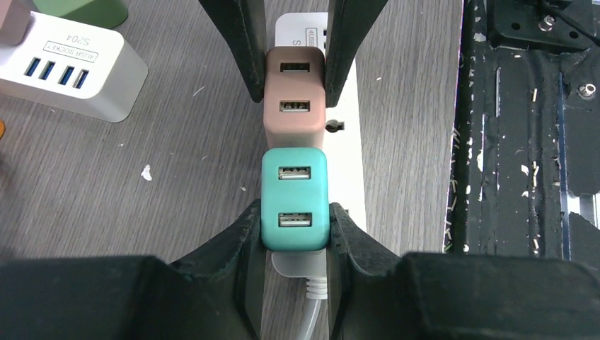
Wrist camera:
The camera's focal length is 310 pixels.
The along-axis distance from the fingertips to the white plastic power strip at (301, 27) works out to 10.5 centimeters.
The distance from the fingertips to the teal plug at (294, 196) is 3.6 centimeters.
